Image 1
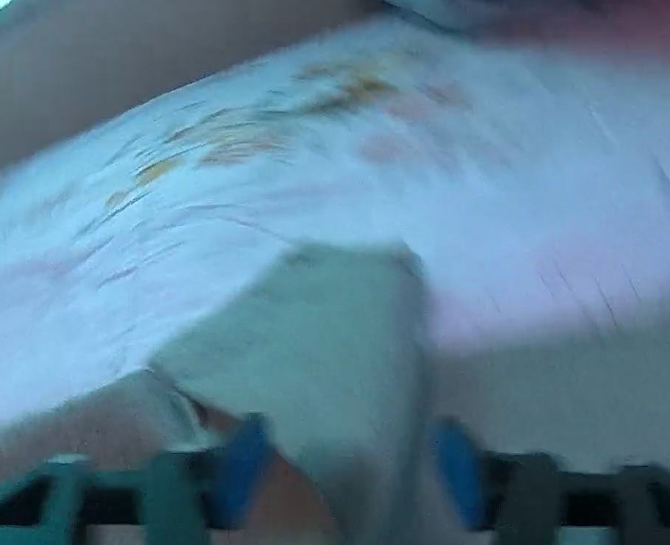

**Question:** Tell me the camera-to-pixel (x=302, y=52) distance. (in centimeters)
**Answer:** 109.9 centimetres

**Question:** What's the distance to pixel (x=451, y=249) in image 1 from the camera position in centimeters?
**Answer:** 34.5 centimetres

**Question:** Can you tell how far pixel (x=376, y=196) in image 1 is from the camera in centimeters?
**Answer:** 43.3 centimetres

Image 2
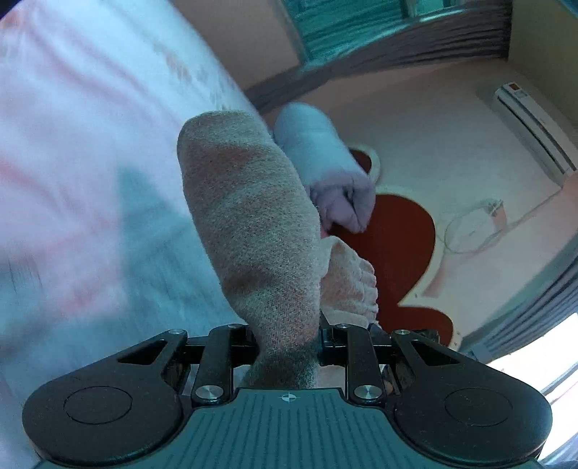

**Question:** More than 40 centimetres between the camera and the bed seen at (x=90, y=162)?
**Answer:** No

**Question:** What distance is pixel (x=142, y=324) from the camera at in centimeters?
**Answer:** 16.5 centimetres

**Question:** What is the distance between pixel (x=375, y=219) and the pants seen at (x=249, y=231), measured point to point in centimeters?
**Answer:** 135.9 centimetres

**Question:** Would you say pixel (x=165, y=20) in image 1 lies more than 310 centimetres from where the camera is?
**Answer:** No

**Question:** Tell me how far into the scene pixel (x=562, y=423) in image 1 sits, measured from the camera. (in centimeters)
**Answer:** 21.5 centimetres

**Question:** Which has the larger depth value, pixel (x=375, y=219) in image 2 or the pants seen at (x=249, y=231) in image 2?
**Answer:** Pixel (x=375, y=219) in image 2

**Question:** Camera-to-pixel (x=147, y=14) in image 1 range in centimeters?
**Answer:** 153.7 centimetres

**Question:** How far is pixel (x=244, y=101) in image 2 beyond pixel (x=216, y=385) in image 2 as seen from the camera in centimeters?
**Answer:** 95.8 centimetres

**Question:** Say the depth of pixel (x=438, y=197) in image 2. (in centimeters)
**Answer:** 137.8 centimetres

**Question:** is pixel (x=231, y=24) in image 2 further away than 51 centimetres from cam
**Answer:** Yes

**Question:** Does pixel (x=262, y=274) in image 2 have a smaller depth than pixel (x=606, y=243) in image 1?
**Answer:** Yes

